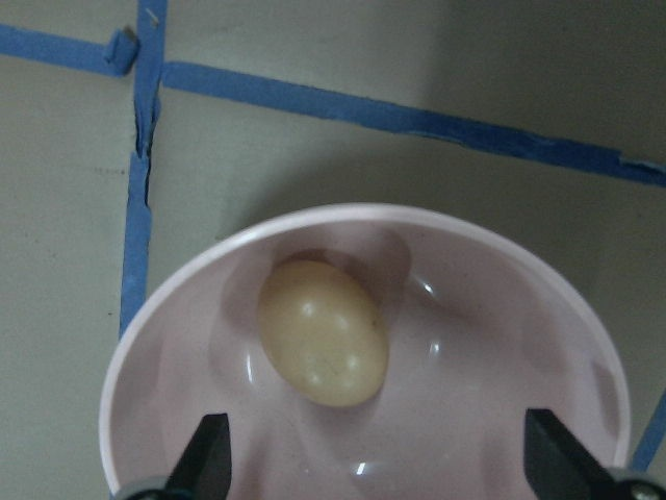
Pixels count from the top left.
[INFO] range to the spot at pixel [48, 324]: 204 mm.
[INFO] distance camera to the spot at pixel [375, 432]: 206 mm.
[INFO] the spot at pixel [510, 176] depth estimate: 182 mm.
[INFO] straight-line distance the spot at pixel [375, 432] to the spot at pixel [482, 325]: 67 mm.
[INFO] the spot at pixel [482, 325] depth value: 182 mm.
